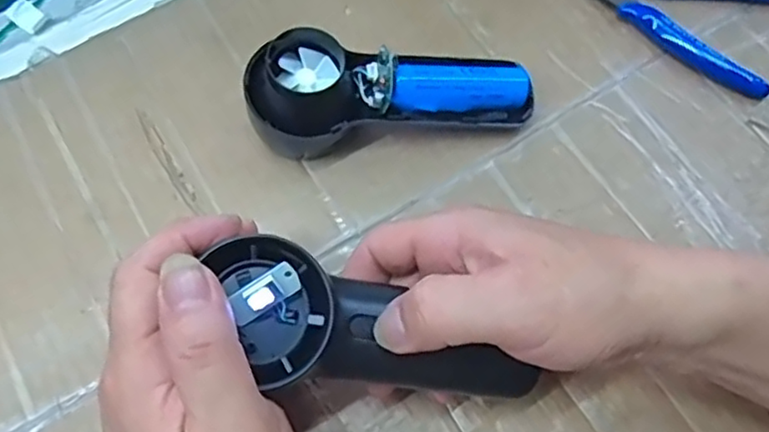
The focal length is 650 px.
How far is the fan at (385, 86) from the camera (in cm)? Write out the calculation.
Opposite edges: (243, 93), (533, 93)
True size ≈ 15.1 cm
Size in pixels = 533 - 243 = 290 px
Depth = focal length · true size / size in pixels = 650 · 15.1 / 290 = 33.8 cm
